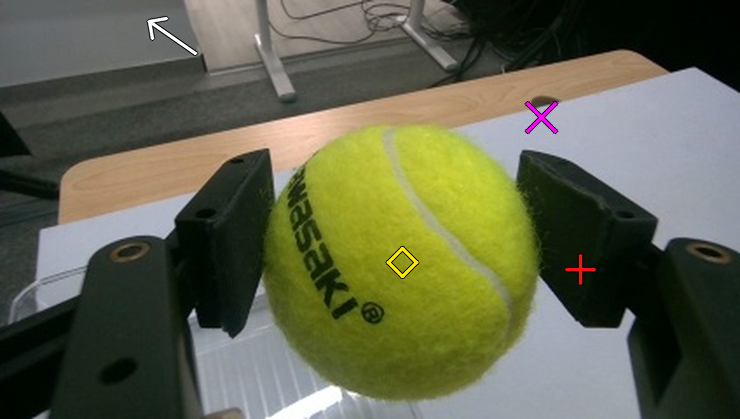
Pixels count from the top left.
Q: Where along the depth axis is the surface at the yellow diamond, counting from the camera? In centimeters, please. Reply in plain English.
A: It's about 7.8 cm away.
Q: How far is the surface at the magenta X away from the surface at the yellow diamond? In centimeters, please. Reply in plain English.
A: Around 42.4 cm, point to point.
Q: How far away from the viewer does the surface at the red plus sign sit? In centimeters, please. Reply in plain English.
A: Close to 8.4 cm.
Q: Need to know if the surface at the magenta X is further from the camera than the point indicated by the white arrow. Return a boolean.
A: False
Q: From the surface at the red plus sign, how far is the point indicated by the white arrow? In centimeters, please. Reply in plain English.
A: My estimate is 171.4 cm.
